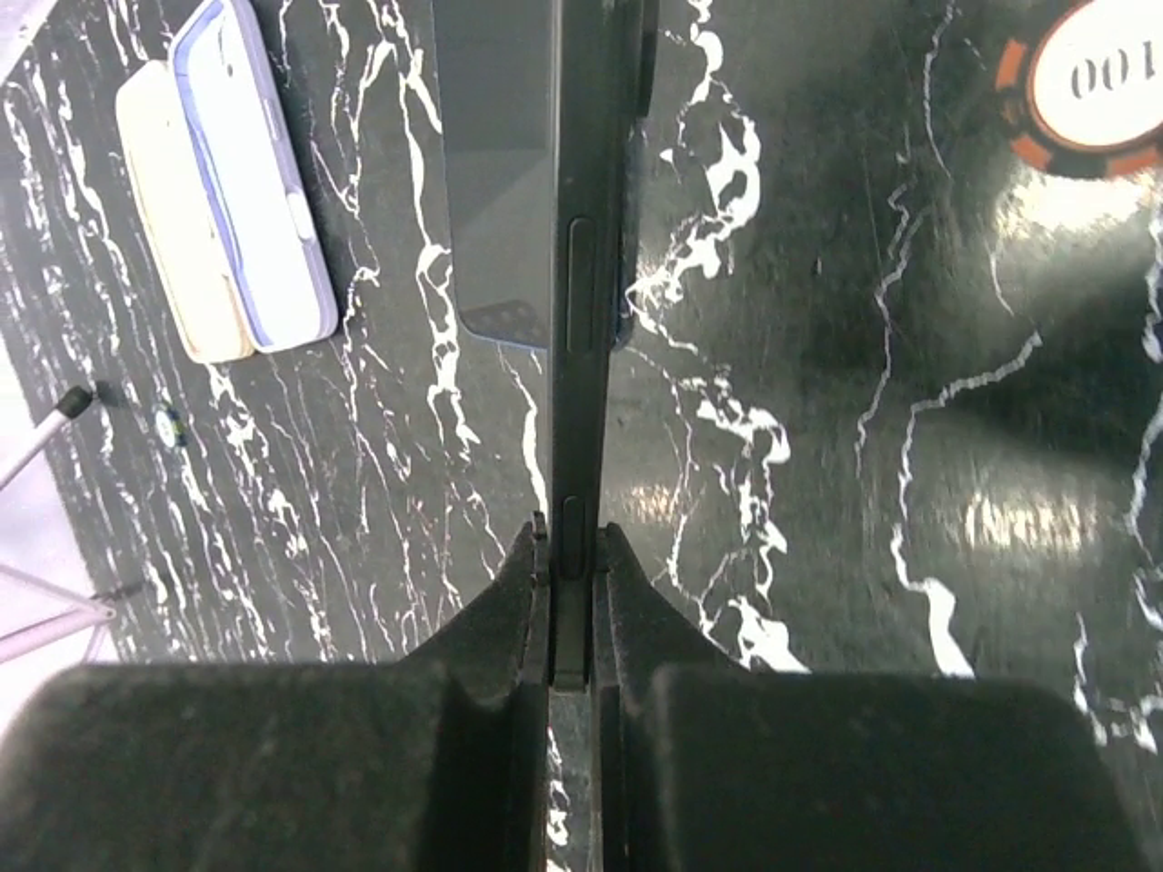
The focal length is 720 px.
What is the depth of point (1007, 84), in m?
0.148
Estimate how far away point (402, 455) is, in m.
0.329
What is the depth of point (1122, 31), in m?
0.135
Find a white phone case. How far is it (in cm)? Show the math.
Location: (171, 200)
Endpoints: (134, 76), (221, 359)
Span in pixels = √((221 − 134)² + (359 − 76)²) = 296 px
Real span ≈ 15.5 cm
Distance = focal length × real span / span in pixels = 720 × 15.5 / 296 = 37.7 cm
